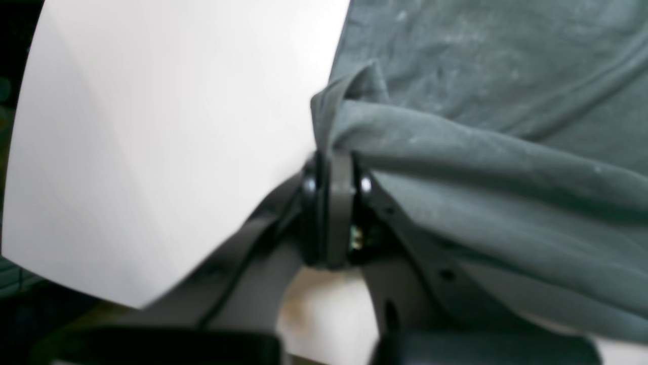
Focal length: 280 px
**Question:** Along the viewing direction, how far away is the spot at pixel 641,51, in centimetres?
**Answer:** 15.7 centimetres

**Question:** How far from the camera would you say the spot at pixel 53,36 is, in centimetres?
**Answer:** 20.2 centimetres

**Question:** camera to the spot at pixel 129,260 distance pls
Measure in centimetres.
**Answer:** 19.9 centimetres

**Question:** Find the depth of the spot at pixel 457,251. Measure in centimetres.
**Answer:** 15.7 centimetres

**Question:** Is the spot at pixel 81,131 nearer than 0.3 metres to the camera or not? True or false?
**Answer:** true

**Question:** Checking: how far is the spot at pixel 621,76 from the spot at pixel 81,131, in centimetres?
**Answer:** 36.0 centimetres

